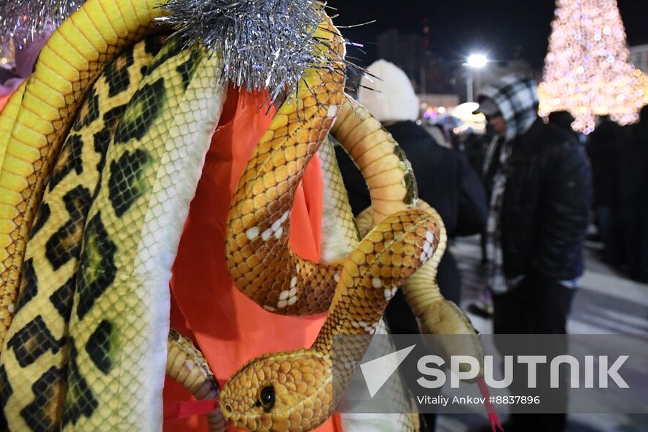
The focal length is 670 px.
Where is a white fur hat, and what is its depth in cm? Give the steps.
Pixel: (388, 93)
Endpoints: (367, 68), (413, 120)
Size in the image = sqrt((413 - 367)**2 + (120 - 68)**2) = 69 px
True size ~ 22.9 cm
Depth = focal length * true size / size in the image = 670 * 22.9 / 69 = 222.4 cm
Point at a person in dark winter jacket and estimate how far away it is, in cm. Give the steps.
Pixel: (431, 182)
Endpoints: (388, 63), (434, 427)
Size in the image = sqrt((434 - 388)**2 + (427 - 63)**2) = 367 px
True size ~ 131.6 cm
Depth = focal length * true size / size in the image = 670 * 131.6 / 367 = 240.3 cm
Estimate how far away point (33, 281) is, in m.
0.873
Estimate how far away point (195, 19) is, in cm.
87.2
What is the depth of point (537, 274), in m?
2.686
